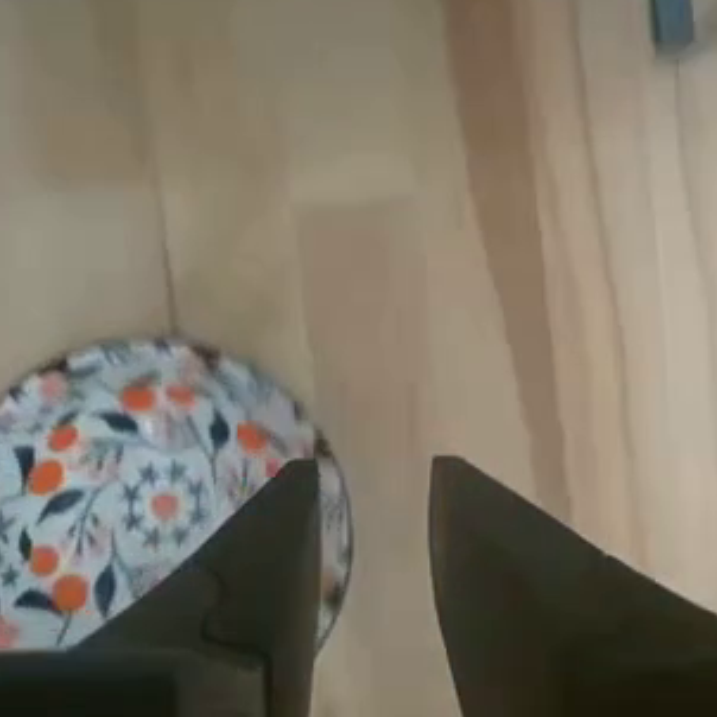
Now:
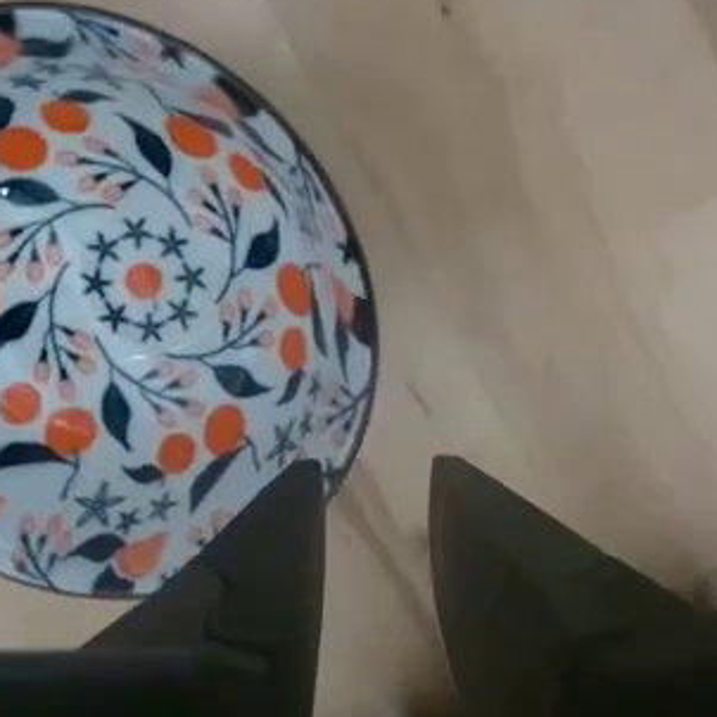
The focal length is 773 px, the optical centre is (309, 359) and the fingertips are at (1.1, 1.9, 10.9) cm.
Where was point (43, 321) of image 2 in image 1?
[82, 507]
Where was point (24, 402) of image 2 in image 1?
[46, 560]
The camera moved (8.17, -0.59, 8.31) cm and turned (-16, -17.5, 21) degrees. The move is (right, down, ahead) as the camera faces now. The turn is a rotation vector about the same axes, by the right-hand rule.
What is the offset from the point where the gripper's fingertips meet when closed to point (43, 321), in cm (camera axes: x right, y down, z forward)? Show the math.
Same point in image 1: (82, 507)
Lens distortion: small
With the camera's turn undone = (82, 507) rotated by (16, 17.5, -21) degrees = (348, 316)
Disparity in x = 348 - 43 = 305 px
Pixels from centre = 348 - 309 = 39 px
Depth = (focal length * move right - pixels from centre * move ahead) / disparity = (773 * 8.17 - 39 * 8.31) / 305 = (6315.41 - 324.09) / 305 = 5991.32 / 305 = 19.6 cm
Right of the camera = (x - centre x) * depth / focal length = (43 - 309) * 19.6 / 773 = -6.7 cm
Down from the camera = (y - centre y) * depth / focal length = (321 - 359) * 19.6 / 773 = -1.0 cm
Offset = (right, down, depth) - fingertips = (-6.7, -1.0, 19.6) - (1.1, 1.9, 10.9) = (-7.8, -2.9, 8.7) cm
Between the fingers? no
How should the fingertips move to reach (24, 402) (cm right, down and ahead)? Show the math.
Same point in image 1: (46, 560)
Lens distortion: small
With the camera's turn undone = (46, 560) rotated by (16, 17.5, -21) degrees = (337, 372)
Disparity in x = 337 - 24 = 313 px
Pixels from centre = 337 - 309 = 28 px
Depth = (focal length * move right - pixels from centre * move ahead) / disparity = (773 * 8.17 - 28 * 8.31) / 313 = (6315.41 - 232.68) / 313 = 6082.73 / 313 = 19.4 cm
Right of the camera = (x - centre x) * depth / focal length = (24 - 309) * 19.4 / 773 = -7.2 cm
Down from the camera = (y - centre y) * depth / focal length = (402 - 359) * 19.4 / 773 = 1.1 cm
Offset = (right, down, depth) - fingertips = (-7.2, 1.1, 19.4) - (1.1, 1.9, 10.9) = (-8.3, -0.8, 8.5) cm
Between the fingers? no
